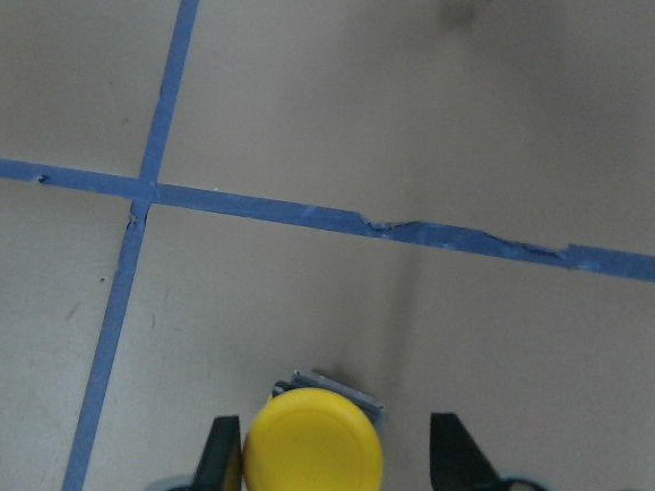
Q: in the gripper's own frame, how should the end effector translate to align with the yellow button in metres? Answer: Left by 0.007 m, down by 0.003 m
